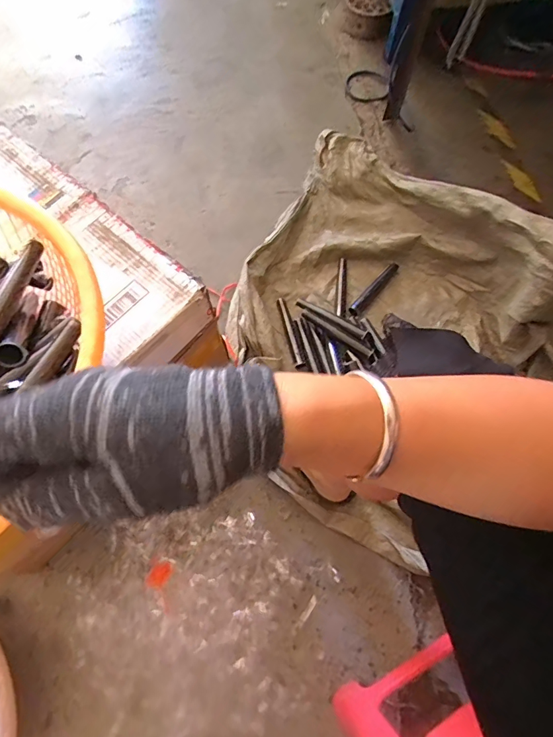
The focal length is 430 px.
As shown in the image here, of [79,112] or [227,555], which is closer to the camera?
[227,555]

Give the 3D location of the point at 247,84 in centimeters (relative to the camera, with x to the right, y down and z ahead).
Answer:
(-7.1, -68.8, 104.6)

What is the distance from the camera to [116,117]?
1025mm

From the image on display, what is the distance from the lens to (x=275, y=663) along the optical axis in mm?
632

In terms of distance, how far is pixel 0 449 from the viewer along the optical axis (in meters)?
0.174

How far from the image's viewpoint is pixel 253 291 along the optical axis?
0.789 m

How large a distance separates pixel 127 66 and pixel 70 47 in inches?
6.37

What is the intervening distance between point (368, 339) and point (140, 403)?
66.1 cm

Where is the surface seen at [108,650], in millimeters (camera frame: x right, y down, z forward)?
(-236, 397, 609)

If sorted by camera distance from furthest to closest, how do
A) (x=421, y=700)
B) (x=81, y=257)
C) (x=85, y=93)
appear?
(x=85, y=93)
(x=421, y=700)
(x=81, y=257)

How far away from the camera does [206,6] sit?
1.097 meters

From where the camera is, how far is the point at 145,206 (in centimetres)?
94.0

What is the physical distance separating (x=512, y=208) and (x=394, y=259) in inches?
9.41

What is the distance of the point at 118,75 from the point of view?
1090 mm

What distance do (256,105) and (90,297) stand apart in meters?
0.900

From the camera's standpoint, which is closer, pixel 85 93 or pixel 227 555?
pixel 227 555

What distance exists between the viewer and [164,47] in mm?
1112

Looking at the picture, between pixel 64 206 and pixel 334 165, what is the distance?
58.1 centimetres

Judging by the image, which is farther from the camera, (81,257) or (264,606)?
(264,606)

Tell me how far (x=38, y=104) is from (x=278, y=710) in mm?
1331

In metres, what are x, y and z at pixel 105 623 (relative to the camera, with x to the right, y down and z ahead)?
(-0.251, 0.374, 0.633)

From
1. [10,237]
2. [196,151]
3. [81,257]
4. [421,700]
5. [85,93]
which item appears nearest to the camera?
[81,257]

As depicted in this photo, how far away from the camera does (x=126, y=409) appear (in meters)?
0.172
